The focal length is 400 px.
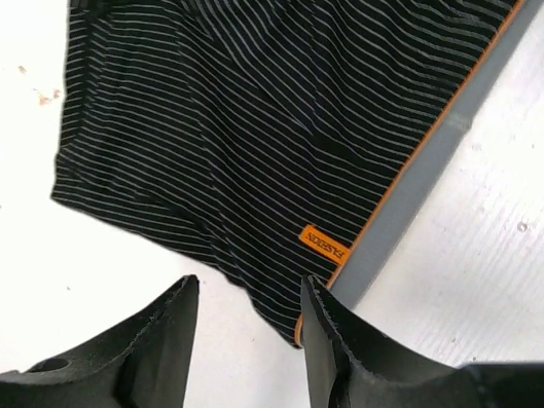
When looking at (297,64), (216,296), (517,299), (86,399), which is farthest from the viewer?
(216,296)

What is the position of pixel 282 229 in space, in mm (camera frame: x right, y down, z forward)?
(6, 15, 233)

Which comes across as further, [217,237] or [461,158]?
[217,237]

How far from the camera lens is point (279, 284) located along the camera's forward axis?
231 mm

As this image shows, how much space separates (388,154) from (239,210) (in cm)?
9.1

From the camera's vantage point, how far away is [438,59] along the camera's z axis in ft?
0.679

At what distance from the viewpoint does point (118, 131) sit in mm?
269

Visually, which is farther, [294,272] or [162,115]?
[162,115]

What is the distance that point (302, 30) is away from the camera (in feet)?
0.749

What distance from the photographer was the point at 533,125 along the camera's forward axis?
0.652 ft

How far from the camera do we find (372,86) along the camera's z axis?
0.217 meters

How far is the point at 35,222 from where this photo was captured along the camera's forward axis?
300mm

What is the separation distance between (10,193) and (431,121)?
0.995 ft

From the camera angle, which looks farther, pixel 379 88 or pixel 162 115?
pixel 162 115

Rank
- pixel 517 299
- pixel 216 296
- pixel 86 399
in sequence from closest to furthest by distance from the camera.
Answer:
pixel 86 399
pixel 517 299
pixel 216 296

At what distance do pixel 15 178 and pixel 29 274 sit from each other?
7.5cm

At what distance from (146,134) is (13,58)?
13.5 centimetres

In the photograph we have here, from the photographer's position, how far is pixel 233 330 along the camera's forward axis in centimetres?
25.2

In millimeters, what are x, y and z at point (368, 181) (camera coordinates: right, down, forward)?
(53, -12, 220)

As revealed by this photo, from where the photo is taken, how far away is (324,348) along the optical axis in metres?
0.087

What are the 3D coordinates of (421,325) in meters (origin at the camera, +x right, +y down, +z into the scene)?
(0.082, 0.067, 0.217)

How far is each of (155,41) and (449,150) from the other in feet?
0.626

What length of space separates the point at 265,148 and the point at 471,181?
113mm
